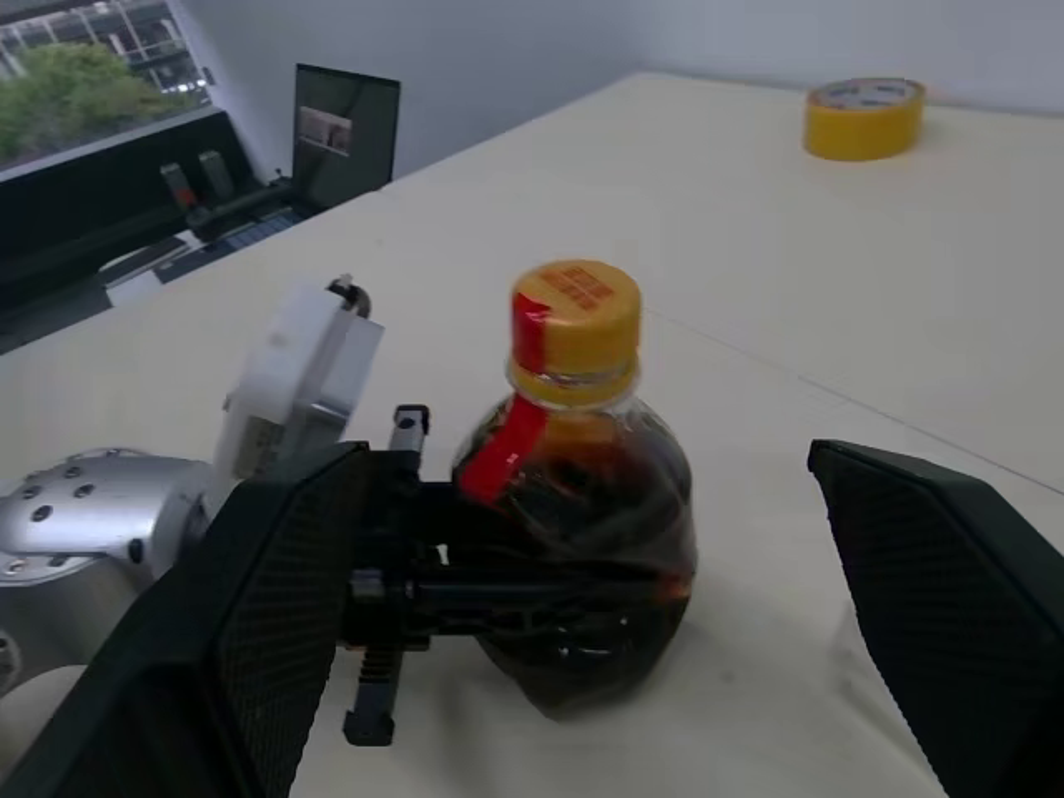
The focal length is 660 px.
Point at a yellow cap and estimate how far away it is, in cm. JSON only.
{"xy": [574, 356], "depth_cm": 14.2}
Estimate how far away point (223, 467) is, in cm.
19.1
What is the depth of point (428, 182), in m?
0.670
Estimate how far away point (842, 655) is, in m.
0.230
